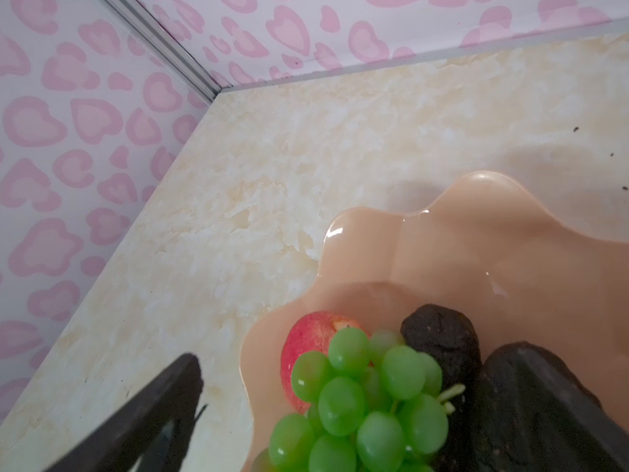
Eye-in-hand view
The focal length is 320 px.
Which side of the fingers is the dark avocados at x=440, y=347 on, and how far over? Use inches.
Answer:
right: 2 inches
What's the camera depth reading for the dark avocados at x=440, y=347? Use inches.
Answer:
6 inches
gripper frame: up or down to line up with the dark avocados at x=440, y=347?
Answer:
down
